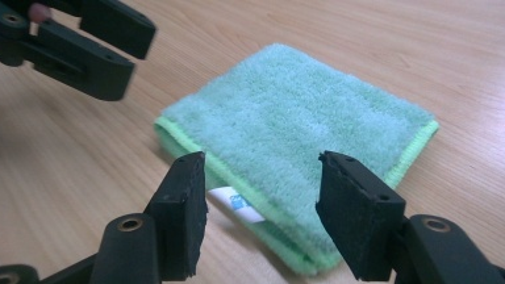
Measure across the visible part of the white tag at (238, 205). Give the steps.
Actual size ≈ 2.6 cm
Edges: (217, 188), (259, 221)
Apparent size = sqrt((259 - 217)^2 + (221 - 188)^2) = 53 px
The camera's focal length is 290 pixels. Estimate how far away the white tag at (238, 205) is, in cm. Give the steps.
Depth = focal length * actual size / apparent size = 290 * 2.6 / 53 = 14.2 cm
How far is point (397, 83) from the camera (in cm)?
22.0
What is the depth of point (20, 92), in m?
0.239
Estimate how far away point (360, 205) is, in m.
0.074
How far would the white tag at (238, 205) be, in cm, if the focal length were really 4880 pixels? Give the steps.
Depth = focal length * actual size / apparent size = 4880 * 2.6 / 53 = 239.4 cm
